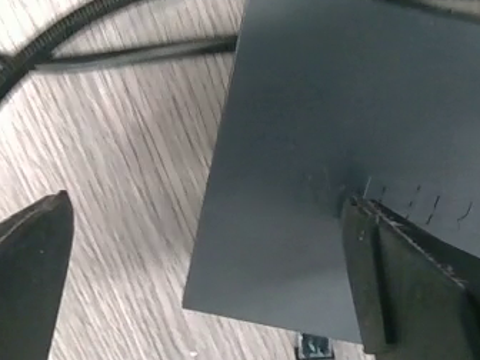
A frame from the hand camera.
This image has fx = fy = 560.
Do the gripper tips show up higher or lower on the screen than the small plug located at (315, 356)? higher
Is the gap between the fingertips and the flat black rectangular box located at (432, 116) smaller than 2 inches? no
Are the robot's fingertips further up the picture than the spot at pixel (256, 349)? yes
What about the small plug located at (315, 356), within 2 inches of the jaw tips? no
